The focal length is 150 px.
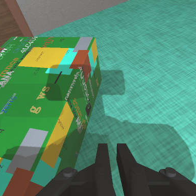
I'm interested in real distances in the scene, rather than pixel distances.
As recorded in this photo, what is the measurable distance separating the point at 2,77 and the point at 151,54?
232 mm

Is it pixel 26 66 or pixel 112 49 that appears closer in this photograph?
pixel 26 66

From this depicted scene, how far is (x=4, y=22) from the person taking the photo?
4.824ft

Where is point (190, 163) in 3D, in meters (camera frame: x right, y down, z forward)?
(0.094, 0.066, 0.154)

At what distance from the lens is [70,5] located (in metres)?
1.080

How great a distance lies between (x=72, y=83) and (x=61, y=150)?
6.0 cm

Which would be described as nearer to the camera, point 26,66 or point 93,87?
point 26,66

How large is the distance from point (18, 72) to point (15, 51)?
0.046 meters

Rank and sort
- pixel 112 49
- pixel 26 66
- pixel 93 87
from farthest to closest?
1. pixel 112 49
2. pixel 93 87
3. pixel 26 66

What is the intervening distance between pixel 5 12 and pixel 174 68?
5.671ft

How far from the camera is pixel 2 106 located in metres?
0.132

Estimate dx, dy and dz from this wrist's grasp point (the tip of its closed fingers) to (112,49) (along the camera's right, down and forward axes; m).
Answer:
(0.020, -0.129, 0.191)

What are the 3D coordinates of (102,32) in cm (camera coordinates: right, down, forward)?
(1.0, -14.9, 34.0)

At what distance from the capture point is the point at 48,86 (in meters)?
0.140

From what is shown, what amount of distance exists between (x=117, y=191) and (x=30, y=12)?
1.161m

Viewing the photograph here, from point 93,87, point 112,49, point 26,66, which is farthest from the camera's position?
point 112,49

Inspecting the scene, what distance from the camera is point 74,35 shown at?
347 mm

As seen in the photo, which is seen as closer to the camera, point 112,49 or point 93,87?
point 93,87

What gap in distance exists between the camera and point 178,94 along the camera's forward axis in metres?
0.208

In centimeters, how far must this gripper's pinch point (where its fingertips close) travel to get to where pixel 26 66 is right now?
13.0

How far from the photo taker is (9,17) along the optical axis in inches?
57.62

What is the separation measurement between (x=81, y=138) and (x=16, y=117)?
8.0cm

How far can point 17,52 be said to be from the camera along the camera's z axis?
18.5 centimetres

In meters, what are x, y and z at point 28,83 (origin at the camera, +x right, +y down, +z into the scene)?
(-0.068, -0.014, 0.147)

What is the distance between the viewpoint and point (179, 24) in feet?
1.046
